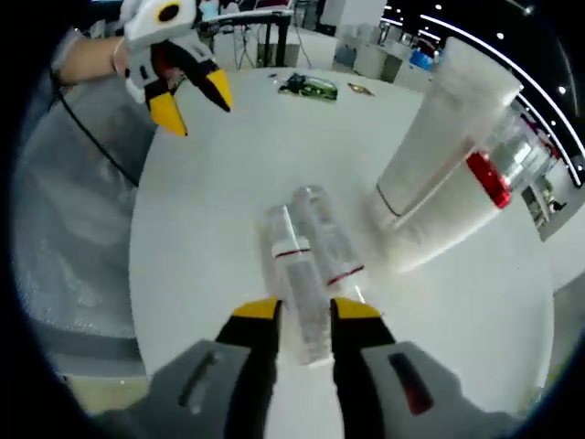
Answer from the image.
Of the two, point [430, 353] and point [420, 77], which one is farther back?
point [420, 77]

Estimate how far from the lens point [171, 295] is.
0.121 meters

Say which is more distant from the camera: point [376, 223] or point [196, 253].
point [376, 223]

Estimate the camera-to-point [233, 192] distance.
0.183 meters

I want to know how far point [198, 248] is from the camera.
0.148 meters

